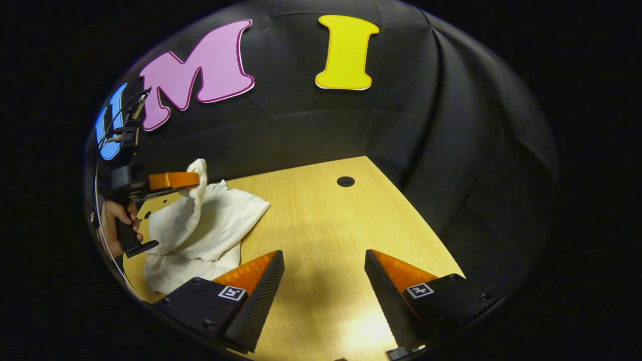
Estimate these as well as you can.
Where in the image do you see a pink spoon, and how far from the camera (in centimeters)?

not in frame

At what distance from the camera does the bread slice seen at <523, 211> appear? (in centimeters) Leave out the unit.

not in this picture

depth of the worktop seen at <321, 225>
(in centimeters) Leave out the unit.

36.0

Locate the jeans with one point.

jeans not visible

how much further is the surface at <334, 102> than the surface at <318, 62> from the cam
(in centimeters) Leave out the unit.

11.2

